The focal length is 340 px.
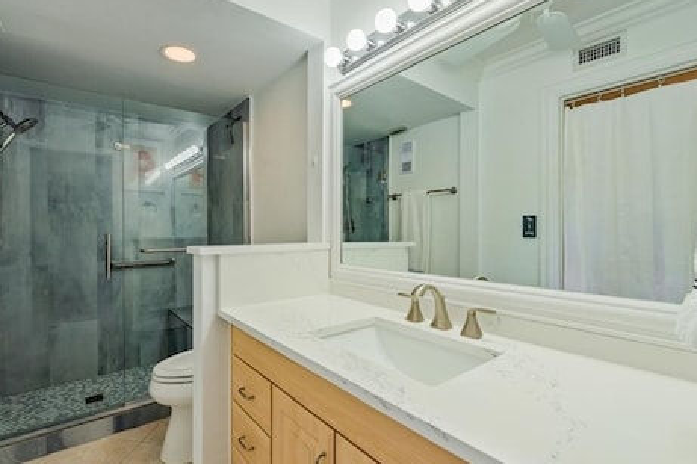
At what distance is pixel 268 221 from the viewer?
214 centimetres

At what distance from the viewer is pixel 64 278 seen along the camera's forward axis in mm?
2168

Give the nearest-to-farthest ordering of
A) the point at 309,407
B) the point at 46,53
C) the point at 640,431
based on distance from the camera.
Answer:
the point at 640,431 → the point at 309,407 → the point at 46,53

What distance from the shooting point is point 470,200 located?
49.7 inches

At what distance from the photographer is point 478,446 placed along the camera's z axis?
541mm

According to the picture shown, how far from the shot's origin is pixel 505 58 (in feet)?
3.77

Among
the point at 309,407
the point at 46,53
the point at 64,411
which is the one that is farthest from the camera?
the point at 64,411

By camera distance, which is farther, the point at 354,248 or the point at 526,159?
the point at 354,248

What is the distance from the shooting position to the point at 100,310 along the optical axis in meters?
2.30

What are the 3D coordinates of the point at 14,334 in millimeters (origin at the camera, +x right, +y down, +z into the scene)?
(-2180, 667, 1922)

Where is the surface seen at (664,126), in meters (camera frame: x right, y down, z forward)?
(0.71, -0.25, 0.90)

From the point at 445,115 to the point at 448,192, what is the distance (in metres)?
0.29

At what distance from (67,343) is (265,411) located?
2.07 meters

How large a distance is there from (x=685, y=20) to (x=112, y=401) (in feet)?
9.53

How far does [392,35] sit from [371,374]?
1.28m

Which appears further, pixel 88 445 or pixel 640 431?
pixel 88 445

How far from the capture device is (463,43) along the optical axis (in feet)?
4.02

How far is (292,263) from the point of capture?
154cm

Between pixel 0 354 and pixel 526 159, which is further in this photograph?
pixel 0 354

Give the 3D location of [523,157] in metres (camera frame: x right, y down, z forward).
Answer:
(0.52, -0.23, 1.14)

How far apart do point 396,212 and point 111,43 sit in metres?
1.60

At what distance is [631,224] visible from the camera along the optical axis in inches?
37.0

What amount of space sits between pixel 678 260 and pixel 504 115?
580 mm
